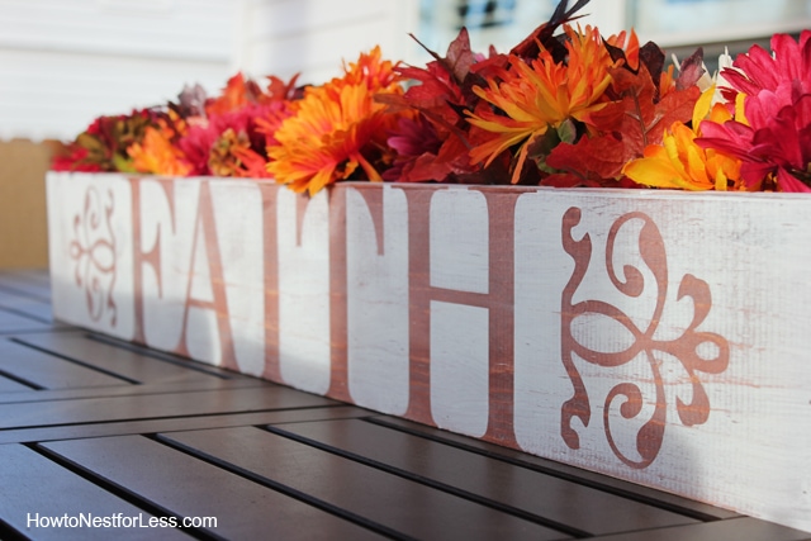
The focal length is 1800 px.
* **range to the yellow flower at 542,96 (cm):** 106.0
* **the yellow flower at 542,96 major axis length (cm):** 10.0
